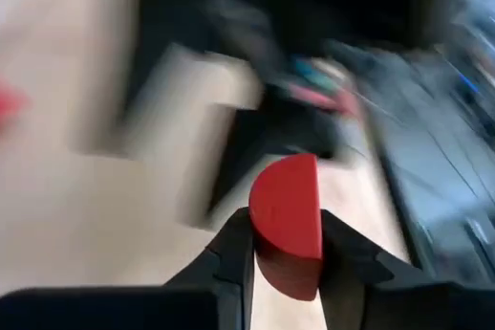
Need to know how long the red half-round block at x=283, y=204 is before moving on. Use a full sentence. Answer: The length of the red half-round block at x=283, y=204 is about 4.2 centimeters.
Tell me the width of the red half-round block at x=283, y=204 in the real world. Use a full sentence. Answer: The real-world width of the red half-round block at x=283, y=204 is close to 1.7 centimeters.
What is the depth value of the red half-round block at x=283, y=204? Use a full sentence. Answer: Measured from the camera, the red half-round block at x=283, y=204 is 8.8 centimeters away.
